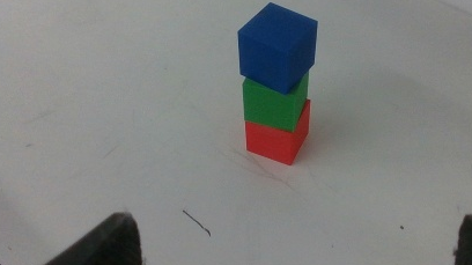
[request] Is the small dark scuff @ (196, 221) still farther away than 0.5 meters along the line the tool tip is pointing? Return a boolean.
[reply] False
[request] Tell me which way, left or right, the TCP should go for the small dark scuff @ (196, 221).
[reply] Left, as far as I can tell.
